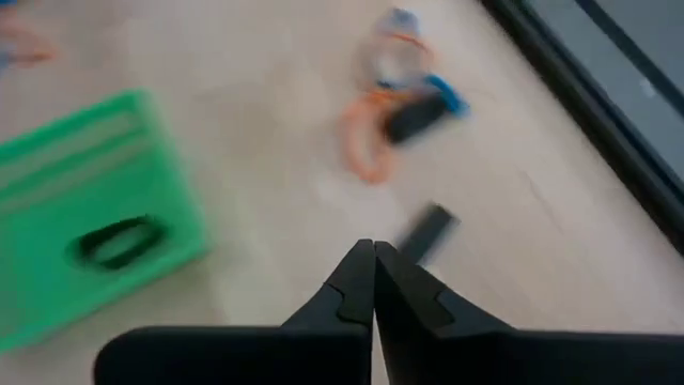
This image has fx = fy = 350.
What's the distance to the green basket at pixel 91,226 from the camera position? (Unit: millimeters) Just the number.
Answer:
244
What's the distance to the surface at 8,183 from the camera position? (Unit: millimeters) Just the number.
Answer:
218
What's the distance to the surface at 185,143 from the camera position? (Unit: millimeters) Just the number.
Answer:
265
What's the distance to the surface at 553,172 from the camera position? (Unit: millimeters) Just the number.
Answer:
258
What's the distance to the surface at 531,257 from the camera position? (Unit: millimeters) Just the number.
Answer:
240
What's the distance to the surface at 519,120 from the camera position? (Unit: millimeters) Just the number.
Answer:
271
